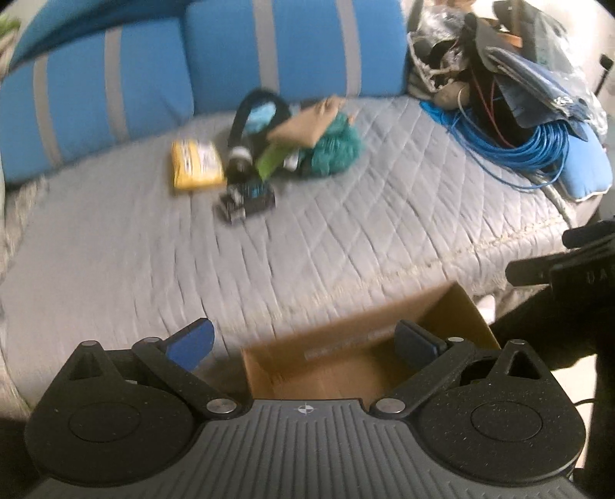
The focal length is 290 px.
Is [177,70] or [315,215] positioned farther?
[177,70]

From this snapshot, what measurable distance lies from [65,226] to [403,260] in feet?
1.995

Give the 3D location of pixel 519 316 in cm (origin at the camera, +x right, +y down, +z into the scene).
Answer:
(32.0, 9.1, 33.3)

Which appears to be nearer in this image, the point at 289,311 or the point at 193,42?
the point at 289,311

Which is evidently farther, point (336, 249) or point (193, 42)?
point (193, 42)

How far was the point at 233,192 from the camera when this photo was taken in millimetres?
405

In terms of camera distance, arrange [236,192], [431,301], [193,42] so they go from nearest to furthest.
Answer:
[431,301]
[236,192]
[193,42]

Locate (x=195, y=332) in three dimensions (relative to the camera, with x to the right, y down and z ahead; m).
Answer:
(-0.048, 0.033, 0.115)

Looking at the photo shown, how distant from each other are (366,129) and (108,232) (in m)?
0.551

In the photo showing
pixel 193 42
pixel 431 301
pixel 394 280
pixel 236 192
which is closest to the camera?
pixel 431 301

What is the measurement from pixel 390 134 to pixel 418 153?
3.24 inches

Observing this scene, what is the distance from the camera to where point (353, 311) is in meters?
0.346

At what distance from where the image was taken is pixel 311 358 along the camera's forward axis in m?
0.329

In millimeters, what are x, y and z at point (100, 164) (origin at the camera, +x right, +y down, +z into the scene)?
(-508, -228, 546)

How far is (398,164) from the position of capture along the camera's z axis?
1.599ft

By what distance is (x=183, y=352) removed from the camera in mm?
103

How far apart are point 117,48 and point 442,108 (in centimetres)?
85.3

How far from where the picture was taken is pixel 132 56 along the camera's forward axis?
45.8 centimetres

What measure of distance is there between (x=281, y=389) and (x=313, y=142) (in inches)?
14.00

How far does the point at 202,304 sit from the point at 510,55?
894 millimetres

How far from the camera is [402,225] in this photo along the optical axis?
1.303 ft

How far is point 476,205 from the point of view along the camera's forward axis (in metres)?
0.430

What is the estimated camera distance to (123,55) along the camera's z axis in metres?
0.446
